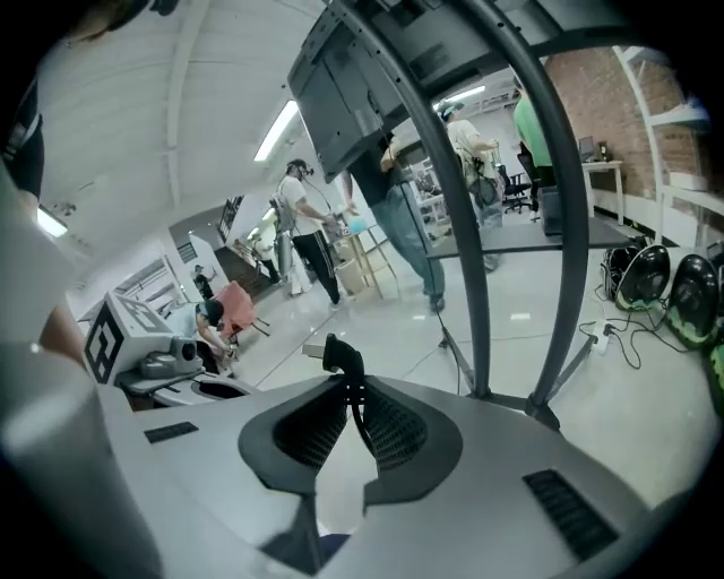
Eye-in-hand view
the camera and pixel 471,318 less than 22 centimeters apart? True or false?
false

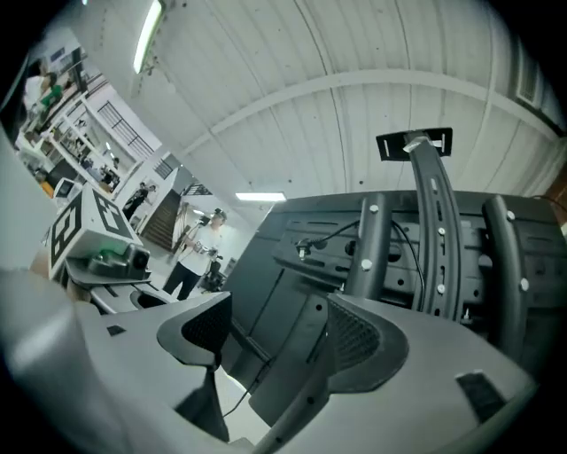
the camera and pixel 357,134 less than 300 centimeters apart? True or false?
true

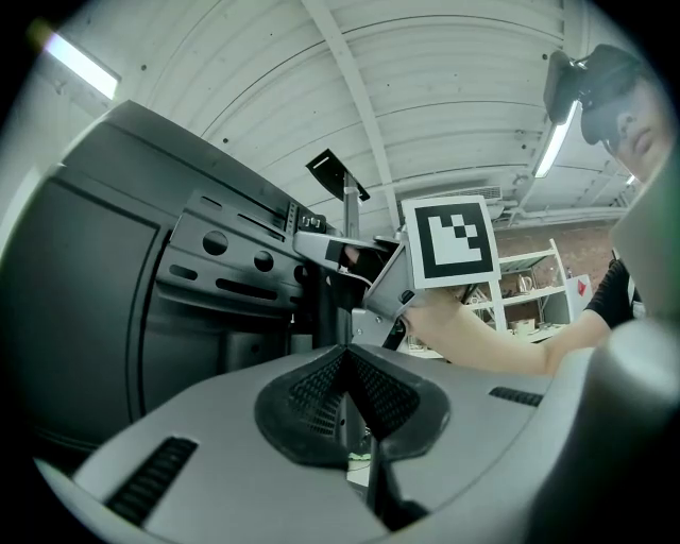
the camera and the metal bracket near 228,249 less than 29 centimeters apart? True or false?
true

